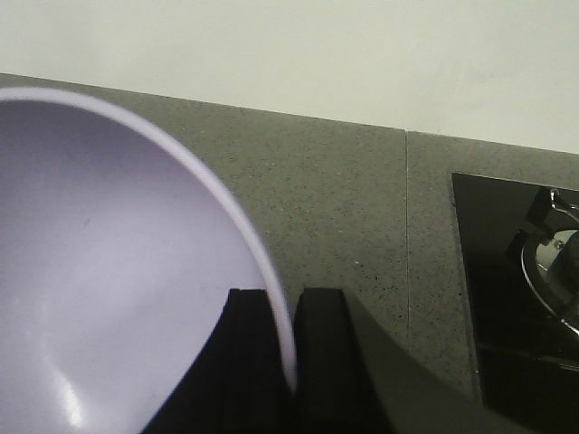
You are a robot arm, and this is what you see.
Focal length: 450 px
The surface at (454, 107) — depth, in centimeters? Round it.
About 66 cm.
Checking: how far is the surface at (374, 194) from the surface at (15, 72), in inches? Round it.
About 26 in.
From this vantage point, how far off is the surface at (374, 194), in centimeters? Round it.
About 57 cm.
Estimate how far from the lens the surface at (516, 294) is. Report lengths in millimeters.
About 451 mm.
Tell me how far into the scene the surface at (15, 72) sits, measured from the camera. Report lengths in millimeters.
About 771 mm.
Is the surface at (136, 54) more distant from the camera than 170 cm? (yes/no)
No.
